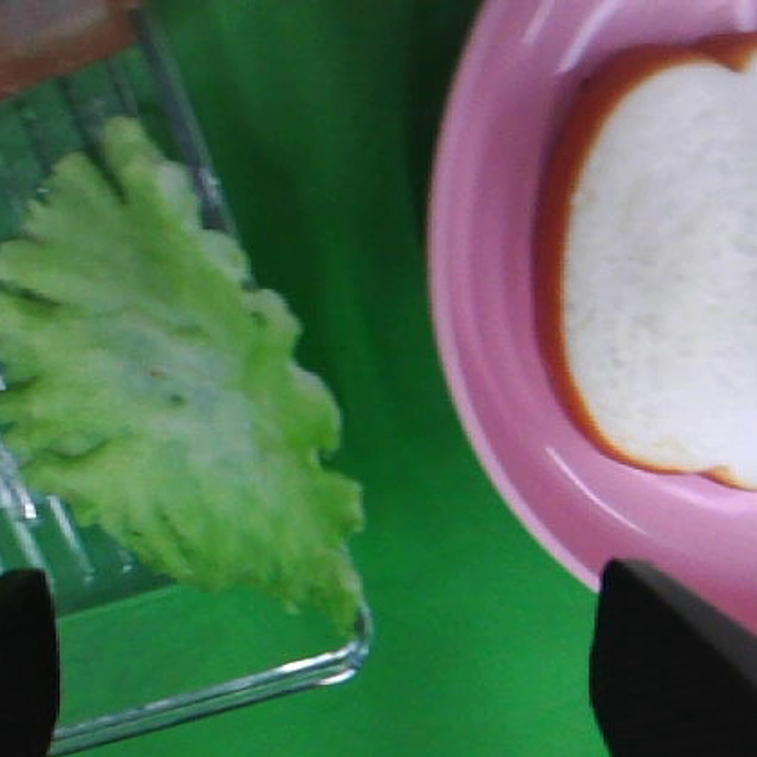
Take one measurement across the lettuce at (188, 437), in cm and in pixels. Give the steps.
Actual size ≈ 10.9 cm
Edge pixels: (28, 220), (313, 606)
Size in the image = √((313 − 28)² + (606 − 220)²) = 480 px
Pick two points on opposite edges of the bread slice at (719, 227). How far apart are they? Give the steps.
Actual size ≈ 9.6 cm
Edge pixels: (719, 37), (719, 479)
Size in the image = 479 − 37 = 442 px
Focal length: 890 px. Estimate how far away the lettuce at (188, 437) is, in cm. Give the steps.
Distance = focal length × actual size / size in the image = 890 × 10.9 / 480 = 20.2 cm
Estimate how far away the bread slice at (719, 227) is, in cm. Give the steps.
Distance = focal length × actual size / size in the image = 890 × 9.6 / 442 = 19.3 cm
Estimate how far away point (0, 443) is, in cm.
22.2
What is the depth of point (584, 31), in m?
0.189
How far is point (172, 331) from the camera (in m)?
0.196
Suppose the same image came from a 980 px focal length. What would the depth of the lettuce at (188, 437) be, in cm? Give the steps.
Distance = focal length × actual size / size in the image = 980 × 10.9 / 480 = 22.3 cm
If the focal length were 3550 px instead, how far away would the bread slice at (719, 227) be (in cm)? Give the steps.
Distance = focal length × actual size / size in the image = 3550 × 9.6 / 442 = 77.1 cm
